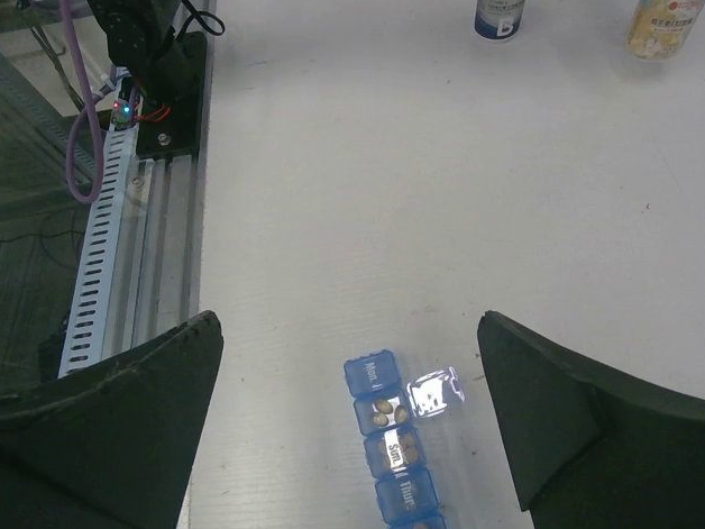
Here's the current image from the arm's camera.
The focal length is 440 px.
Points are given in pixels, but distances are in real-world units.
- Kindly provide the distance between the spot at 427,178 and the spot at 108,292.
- 32.6 cm.
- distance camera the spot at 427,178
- 42.7 cm.
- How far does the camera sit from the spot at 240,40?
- 55.6 cm.
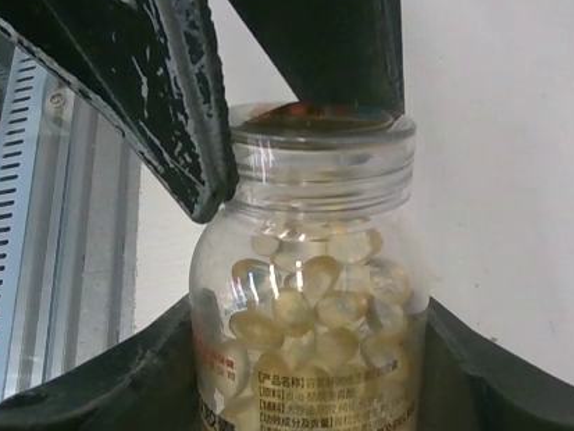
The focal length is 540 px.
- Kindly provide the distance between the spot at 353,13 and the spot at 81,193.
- 35.4 cm.
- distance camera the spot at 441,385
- 10.2 cm.
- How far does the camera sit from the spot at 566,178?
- 35.8 cm.
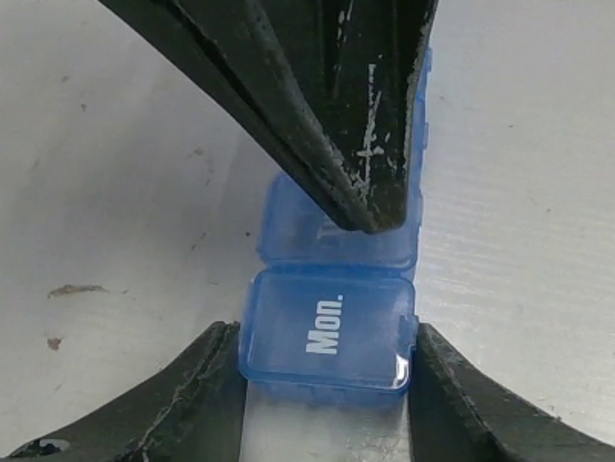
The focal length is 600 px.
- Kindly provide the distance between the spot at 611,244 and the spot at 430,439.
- 8.9 cm.
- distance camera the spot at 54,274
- 17.7 cm.
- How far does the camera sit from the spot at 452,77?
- 20.2 cm.
